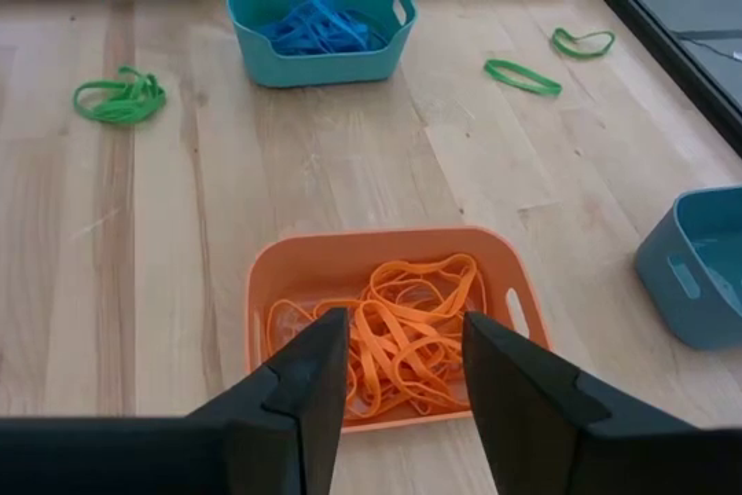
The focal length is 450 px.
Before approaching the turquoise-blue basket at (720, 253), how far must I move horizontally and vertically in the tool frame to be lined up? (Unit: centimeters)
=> right by 27.0, down by 7.0
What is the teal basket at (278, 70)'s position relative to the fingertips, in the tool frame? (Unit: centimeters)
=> left by 8.5, up by 6.6, forward by 30.0
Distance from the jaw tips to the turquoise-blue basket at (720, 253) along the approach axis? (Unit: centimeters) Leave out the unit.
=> 23.3
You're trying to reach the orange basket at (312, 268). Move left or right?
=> left
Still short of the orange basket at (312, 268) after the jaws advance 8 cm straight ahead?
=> yes
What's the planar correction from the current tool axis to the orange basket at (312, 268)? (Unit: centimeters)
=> left by 4.3, down by 4.7
